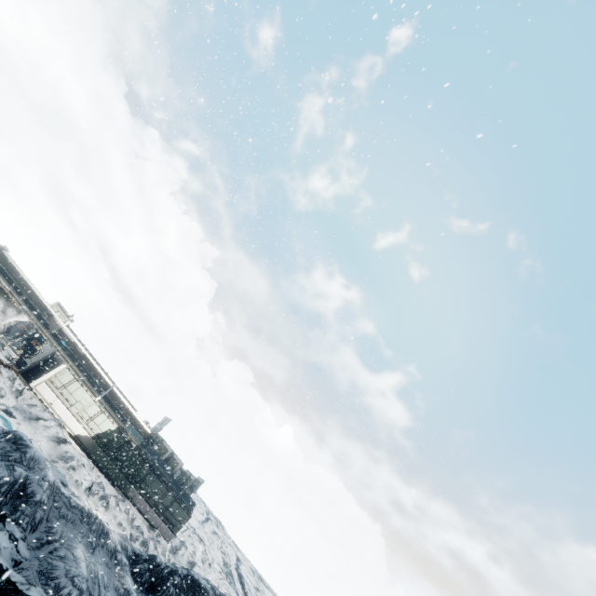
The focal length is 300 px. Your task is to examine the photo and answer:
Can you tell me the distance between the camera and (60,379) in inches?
999

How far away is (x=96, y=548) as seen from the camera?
13.0 m

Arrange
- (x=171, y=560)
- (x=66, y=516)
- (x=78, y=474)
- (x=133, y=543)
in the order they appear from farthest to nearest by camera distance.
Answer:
(x=171, y=560), (x=133, y=543), (x=78, y=474), (x=66, y=516)

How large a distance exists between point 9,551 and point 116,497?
633 inches

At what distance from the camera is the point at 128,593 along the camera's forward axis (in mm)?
13422

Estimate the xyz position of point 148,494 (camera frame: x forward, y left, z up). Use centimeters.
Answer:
(2700, 1354, -1785)

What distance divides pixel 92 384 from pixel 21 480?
2613cm

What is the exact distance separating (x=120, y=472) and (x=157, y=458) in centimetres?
305

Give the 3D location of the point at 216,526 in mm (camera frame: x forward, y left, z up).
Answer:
(50594, 13834, -38815)

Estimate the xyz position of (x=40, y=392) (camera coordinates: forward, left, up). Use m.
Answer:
(24.48, 21.16, -7.77)

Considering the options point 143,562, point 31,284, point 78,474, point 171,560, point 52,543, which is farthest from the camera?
point 31,284

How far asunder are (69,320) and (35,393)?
9.09m

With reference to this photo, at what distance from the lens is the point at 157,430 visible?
3369 centimetres

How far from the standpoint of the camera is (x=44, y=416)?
2222cm

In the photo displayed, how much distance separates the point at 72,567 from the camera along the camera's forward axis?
415 inches

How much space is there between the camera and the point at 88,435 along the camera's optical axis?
84.0 feet

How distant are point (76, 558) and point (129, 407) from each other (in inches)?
822

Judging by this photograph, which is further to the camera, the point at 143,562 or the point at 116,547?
the point at 143,562

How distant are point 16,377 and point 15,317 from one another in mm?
5696

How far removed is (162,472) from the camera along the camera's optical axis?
27.7 meters

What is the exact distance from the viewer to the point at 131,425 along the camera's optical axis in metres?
28.4

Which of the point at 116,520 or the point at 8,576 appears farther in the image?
the point at 116,520

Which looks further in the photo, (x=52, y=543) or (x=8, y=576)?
(x=52, y=543)
